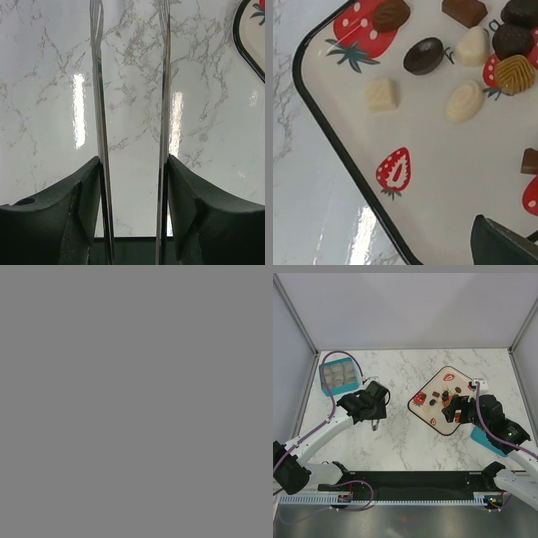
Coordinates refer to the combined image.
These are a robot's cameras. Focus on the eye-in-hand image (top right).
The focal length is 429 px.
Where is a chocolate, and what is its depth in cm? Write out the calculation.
Location: (513, 41)
Edges: (492, 43), (533, 37)
Apparent size = √((533 - 492)² + (43 - 37)²) = 41 px
True size ≈ 3.1 cm
Distance from the camera = focal length × true size / apparent size = 429 × 3.1 / 41 = 32.4 cm
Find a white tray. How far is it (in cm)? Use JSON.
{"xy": [467, 202], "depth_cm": 34.2}
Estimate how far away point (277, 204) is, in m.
0.404
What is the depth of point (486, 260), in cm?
13.5
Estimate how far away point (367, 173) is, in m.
0.373
